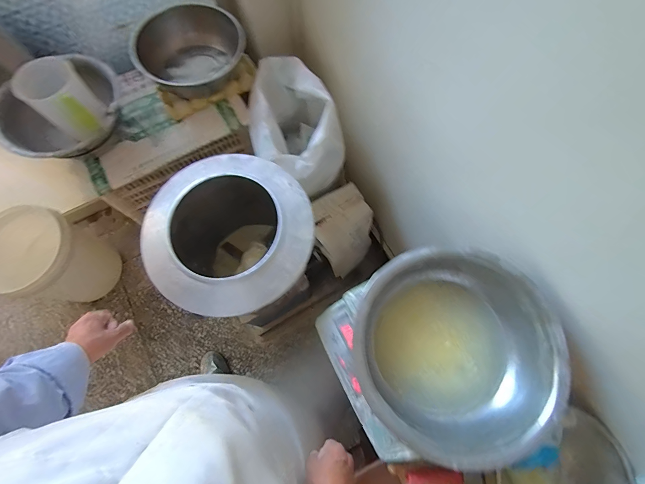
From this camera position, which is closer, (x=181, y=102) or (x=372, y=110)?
(x=181, y=102)

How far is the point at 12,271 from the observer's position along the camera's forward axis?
996 mm

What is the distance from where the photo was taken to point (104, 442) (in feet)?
0.757

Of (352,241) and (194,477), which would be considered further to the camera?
(352,241)

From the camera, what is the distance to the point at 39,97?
2.169 feet

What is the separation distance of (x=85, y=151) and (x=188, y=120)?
267 millimetres

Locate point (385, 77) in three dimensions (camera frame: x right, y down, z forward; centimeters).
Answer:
(21.8, -56.7, 110.3)

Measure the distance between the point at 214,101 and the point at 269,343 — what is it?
890mm

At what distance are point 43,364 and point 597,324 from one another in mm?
1050

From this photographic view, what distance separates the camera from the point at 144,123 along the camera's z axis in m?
0.901

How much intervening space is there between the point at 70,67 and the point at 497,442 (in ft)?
3.647

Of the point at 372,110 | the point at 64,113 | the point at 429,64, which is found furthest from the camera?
the point at 372,110

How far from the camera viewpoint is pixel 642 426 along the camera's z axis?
0.612 m

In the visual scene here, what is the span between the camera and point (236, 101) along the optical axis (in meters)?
0.927

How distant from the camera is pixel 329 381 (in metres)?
1.231

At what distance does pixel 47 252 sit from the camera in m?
1.045

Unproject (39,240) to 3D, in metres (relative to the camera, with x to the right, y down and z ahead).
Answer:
(-0.921, -0.005, 1.037)

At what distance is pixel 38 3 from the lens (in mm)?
748

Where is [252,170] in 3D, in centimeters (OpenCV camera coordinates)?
(-15.1, -15.4, 69.1)

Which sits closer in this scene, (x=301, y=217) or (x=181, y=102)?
(x=301, y=217)

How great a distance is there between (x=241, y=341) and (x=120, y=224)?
766 millimetres

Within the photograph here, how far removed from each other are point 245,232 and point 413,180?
0.652 metres

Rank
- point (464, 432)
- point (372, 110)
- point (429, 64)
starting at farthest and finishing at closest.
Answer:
point (372, 110), point (429, 64), point (464, 432)
